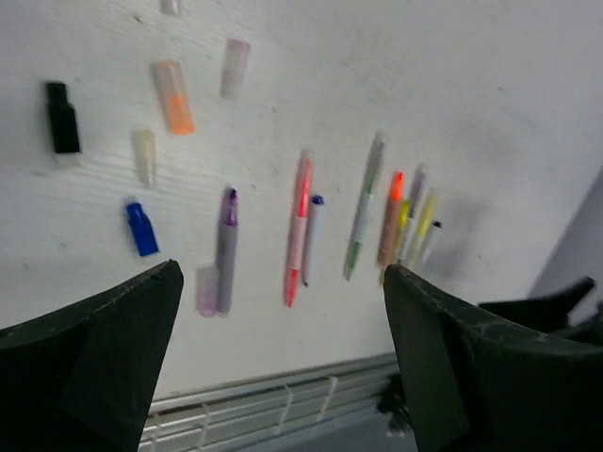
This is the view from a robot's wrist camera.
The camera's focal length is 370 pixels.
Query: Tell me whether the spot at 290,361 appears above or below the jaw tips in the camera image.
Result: below
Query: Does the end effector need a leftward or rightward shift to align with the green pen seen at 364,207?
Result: right
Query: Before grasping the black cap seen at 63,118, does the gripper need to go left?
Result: yes
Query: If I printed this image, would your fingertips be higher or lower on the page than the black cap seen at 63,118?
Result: lower
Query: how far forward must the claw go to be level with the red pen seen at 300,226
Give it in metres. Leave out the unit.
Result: 0.110
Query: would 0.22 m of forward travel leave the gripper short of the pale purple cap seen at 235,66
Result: no
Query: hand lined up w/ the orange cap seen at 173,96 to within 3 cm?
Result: no
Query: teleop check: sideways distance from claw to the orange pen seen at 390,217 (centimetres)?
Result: 9.7 right
